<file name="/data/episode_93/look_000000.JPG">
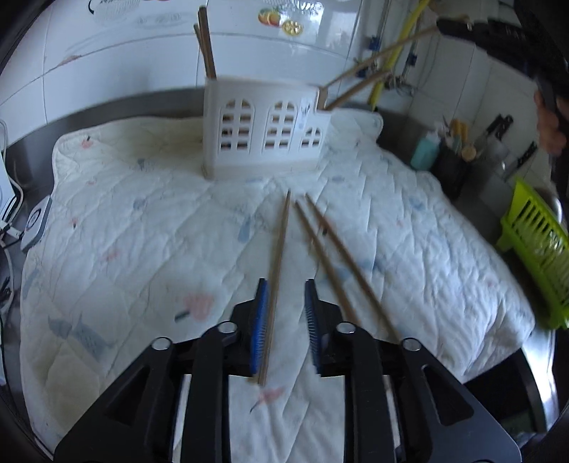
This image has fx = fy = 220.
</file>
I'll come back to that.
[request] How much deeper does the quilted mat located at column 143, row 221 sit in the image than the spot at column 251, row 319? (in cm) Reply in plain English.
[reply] The quilted mat located at column 143, row 221 is 13.0 centimeters farther back.
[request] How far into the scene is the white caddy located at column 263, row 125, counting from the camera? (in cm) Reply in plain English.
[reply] Close to 26.4 centimeters.
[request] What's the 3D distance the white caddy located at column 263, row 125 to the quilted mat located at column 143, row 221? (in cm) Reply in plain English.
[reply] Looks like 19.3 centimeters.
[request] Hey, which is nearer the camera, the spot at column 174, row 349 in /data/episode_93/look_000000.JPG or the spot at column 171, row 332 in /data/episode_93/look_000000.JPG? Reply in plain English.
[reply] That's the spot at column 174, row 349 in /data/episode_93/look_000000.JPG.
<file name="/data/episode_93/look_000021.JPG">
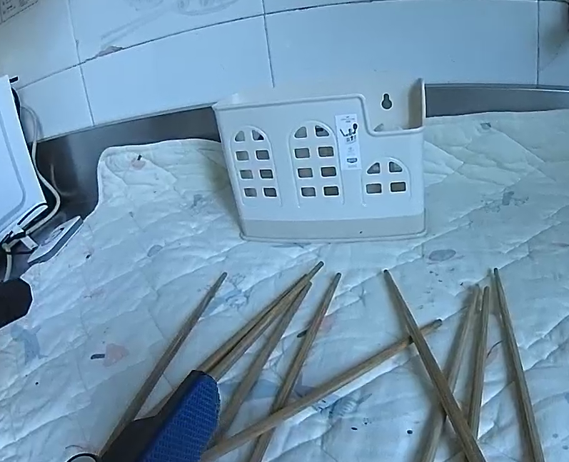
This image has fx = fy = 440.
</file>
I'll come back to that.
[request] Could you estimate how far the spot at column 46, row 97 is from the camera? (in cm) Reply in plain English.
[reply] It's roughly 67.5 centimeters from the lens.
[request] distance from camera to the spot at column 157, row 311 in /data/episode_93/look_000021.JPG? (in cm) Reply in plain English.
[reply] 38.0 centimeters.
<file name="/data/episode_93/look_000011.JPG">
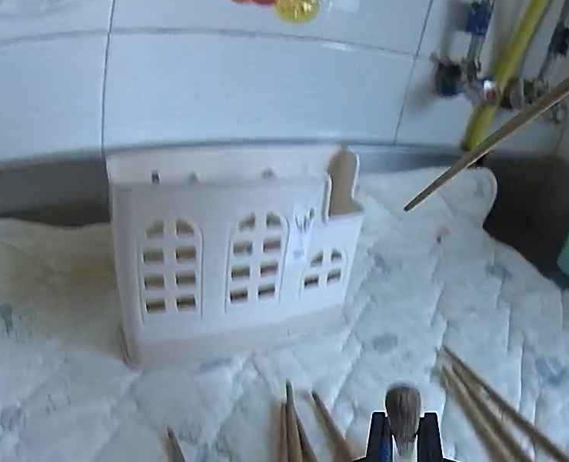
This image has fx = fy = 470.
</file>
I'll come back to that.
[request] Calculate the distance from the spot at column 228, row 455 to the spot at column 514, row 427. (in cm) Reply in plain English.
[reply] Around 21.4 centimeters.
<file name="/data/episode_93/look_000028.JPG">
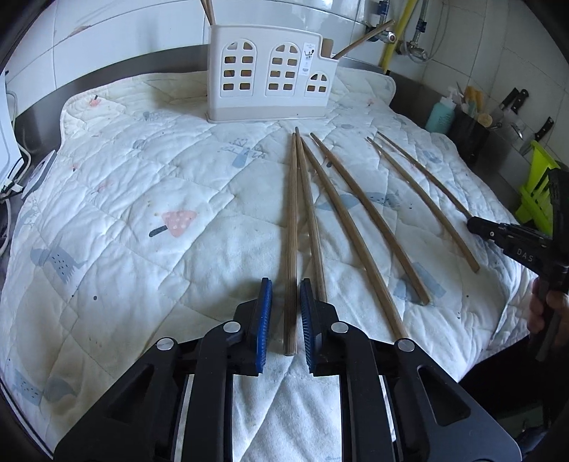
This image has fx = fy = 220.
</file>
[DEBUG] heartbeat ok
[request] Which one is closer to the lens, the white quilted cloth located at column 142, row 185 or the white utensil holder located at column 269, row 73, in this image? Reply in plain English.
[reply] The white quilted cloth.
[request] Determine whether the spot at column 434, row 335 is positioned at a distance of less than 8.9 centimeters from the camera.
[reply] no
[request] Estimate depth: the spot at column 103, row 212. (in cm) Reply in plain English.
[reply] Roughly 13.9 centimeters from the viewpoint.
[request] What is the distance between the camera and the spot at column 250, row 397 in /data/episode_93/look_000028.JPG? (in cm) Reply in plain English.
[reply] 8.3 centimeters from the camera.
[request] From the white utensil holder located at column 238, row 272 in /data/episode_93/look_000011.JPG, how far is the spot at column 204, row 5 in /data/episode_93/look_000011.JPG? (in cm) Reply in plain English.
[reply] The distance is about 24.8 centimeters.
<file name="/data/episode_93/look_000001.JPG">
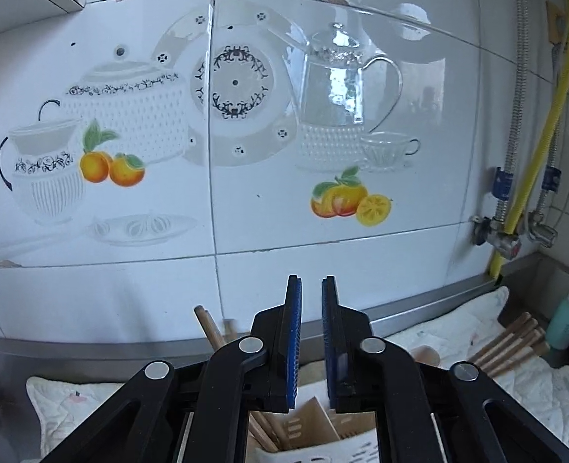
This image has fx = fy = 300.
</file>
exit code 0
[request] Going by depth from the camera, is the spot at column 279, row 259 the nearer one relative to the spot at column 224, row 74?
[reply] no
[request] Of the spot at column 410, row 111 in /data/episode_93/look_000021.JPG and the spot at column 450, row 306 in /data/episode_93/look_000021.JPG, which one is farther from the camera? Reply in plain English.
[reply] The spot at column 410, row 111 in /data/episode_93/look_000021.JPG is further.
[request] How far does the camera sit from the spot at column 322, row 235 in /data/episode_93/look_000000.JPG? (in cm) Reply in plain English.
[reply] About 25.2 centimeters from the camera.
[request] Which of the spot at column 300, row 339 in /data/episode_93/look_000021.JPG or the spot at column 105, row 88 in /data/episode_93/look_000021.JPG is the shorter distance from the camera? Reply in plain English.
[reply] The spot at column 300, row 339 in /data/episode_93/look_000021.JPG is in front.
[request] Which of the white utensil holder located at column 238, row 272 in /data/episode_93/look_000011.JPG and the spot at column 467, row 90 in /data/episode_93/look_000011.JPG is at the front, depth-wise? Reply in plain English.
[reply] The nearer one is the white utensil holder located at column 238, row 272 in /data/episode_93/look_000011.JPG.
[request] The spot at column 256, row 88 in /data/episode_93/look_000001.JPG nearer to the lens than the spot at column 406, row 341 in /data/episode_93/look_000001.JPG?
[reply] yes
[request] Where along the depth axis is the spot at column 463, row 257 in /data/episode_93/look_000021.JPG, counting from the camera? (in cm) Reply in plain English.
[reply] Around 35.8 centimeters.
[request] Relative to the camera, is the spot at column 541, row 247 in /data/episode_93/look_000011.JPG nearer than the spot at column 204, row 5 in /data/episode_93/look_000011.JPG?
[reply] no
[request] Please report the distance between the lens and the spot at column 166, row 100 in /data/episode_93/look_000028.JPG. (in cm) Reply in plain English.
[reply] It's 30.5 centimeters away.
